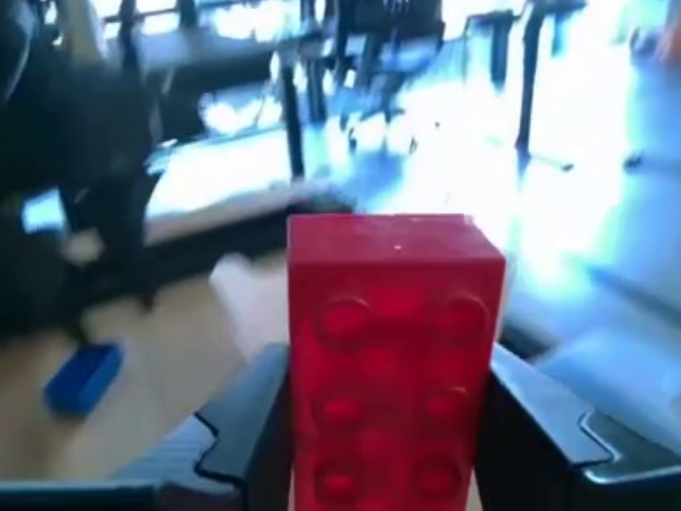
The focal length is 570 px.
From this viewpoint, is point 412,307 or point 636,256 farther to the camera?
point 636,256

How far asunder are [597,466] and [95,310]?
548 millimetres

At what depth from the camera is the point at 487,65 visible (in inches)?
169.47

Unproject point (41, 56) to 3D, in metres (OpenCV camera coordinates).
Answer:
(-0.136, -0.090, 0.254)

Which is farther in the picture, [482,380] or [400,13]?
[400,13]

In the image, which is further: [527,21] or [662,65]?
[662,65]

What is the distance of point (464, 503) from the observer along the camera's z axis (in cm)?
9.4

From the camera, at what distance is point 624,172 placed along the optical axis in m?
3.003

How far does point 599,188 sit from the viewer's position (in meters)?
2.853

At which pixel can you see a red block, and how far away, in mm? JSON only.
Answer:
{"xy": [396, 373], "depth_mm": 85}

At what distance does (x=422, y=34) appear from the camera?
2650 mm

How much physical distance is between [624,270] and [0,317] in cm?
215.4

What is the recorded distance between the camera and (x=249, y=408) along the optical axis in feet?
0.251

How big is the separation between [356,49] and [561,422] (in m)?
2.729

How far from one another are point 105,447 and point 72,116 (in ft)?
0.767

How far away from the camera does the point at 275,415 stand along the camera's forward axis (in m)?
0.080

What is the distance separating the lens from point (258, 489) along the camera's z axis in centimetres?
7.1

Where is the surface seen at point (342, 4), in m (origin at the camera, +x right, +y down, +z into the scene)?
(0.006, -1.085, 2.478)
